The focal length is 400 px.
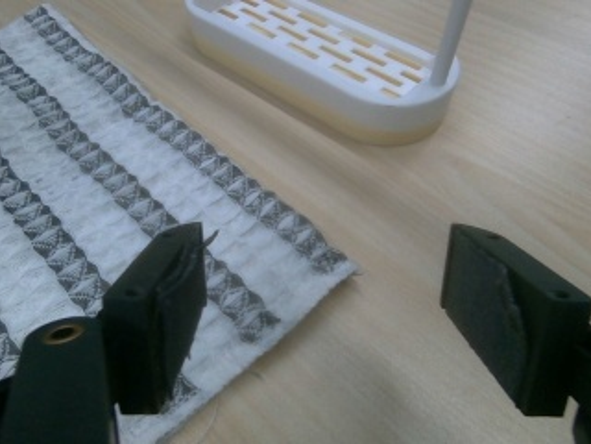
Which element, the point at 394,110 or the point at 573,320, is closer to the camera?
the point at 573,320

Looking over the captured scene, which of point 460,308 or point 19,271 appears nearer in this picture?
point 460,308

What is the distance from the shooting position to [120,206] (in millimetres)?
172

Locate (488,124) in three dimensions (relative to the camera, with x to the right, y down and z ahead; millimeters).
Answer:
(98, -49, 205)

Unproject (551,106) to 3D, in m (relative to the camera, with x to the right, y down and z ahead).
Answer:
(0.134, -0.061, 0.212)

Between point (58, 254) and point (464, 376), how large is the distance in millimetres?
159

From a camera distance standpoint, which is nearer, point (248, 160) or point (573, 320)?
point (573, 320)

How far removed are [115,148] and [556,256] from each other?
201mm

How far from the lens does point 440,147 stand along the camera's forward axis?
0.196 metres

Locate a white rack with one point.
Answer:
(331,63)

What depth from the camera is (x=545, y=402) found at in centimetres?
7.3

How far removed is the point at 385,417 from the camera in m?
0.130

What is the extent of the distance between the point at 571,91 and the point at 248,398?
0.742 feet

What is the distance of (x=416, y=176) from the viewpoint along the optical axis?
0.610ft

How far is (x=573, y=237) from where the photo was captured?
0.167 meters

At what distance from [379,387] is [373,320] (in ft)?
0.076

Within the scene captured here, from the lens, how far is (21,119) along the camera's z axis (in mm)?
203

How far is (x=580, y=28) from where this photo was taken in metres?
0.251
